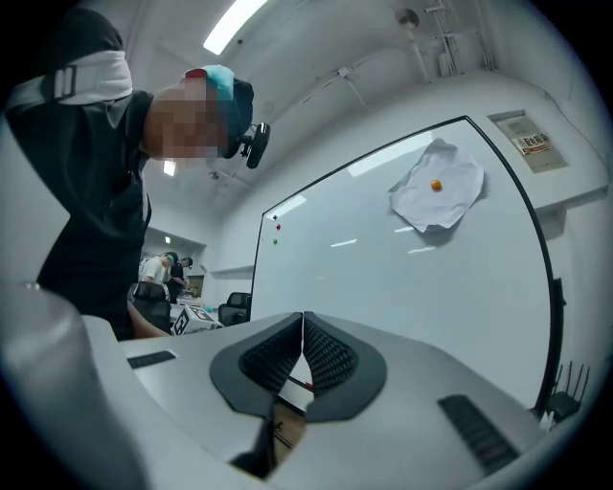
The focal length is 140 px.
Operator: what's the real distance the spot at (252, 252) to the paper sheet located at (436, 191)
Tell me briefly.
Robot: roughly 191.9 cm
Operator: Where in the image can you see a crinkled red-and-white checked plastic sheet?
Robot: I don't see any crinkled red-and-white checked plastic sheet in this image.
